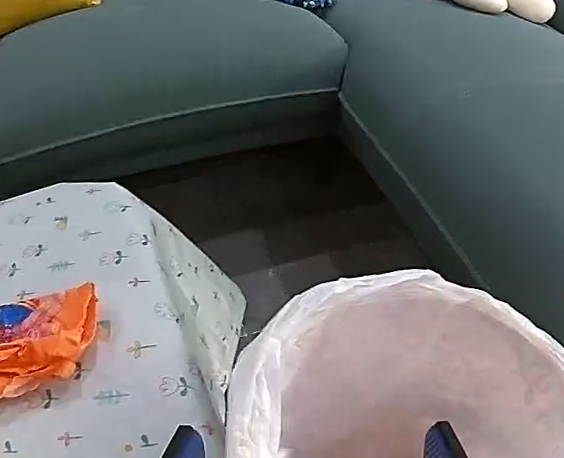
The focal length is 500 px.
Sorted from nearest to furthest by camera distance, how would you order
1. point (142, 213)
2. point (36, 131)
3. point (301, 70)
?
point (142, 213), point (36, 131), point (301, 70)

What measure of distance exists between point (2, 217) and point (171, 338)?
0.771 ft

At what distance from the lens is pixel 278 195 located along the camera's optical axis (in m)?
1.155

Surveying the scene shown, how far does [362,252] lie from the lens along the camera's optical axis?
3.407 feet

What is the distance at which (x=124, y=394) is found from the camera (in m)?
0.308

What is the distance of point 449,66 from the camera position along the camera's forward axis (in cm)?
78.5

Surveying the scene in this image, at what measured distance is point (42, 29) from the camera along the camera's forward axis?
898 mm

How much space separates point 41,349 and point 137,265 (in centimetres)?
11.2

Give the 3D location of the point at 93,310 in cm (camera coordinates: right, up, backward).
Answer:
(-13.5, -5.5, -33.6)

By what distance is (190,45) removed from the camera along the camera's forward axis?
2.756ft

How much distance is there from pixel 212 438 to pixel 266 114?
0.697 metres

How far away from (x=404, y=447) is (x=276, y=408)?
241 mm

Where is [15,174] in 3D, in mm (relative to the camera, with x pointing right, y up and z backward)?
(-452, 105, -766)

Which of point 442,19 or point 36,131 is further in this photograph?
point 442,19

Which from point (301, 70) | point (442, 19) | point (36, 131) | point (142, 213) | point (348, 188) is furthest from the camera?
point (348, 188)

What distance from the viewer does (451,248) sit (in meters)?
0.637

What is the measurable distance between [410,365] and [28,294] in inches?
12.66

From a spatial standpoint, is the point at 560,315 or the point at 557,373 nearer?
the point at 557,373

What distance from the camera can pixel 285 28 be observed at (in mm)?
901

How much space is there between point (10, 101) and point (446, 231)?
71.9 centimetres

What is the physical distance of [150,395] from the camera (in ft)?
1.011

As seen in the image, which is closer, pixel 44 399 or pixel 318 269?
pixel 44 399

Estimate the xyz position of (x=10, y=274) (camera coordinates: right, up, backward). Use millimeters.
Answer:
(-232, -32, -382)
